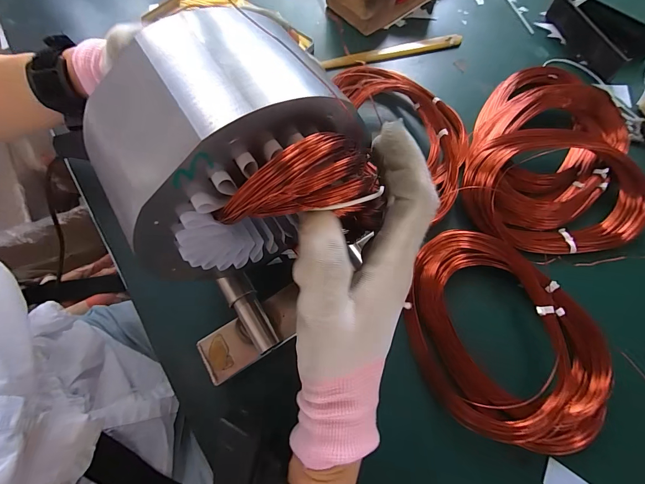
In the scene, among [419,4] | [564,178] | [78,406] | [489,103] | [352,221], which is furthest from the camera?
[419,4]

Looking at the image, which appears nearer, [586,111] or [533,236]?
[533,236]

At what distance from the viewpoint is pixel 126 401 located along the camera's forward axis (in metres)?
0.345

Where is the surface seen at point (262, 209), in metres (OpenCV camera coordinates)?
(-0.028, -0.016, 0.154)

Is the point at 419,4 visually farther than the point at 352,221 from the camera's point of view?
Yes

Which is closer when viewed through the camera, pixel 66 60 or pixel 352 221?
pixel 352 221

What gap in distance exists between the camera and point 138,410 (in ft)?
1.139

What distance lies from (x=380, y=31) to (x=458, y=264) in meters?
0.324

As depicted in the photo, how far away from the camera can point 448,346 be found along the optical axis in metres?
0.265

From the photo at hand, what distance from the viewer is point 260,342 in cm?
24.0

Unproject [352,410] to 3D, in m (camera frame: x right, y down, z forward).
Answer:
(0.016, 0.086, 0.165)

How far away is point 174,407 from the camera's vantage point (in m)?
0.397

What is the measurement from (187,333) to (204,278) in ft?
0.172

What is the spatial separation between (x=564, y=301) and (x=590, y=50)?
0.325m

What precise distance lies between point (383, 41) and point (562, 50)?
0.220m

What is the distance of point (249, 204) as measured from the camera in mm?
152

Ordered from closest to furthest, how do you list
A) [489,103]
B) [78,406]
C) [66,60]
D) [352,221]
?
1. [352,221]
2. [66,60]
3. [78,406]
4. [489,103]

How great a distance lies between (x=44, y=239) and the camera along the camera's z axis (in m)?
0.655

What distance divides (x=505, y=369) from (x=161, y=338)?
0.975 feet

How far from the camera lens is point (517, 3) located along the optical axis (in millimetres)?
442

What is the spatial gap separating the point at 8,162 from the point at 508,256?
3.371 feet

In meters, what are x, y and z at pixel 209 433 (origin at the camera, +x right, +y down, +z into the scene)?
(-0.088, 0.150, 0.253)

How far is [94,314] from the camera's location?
463 mm
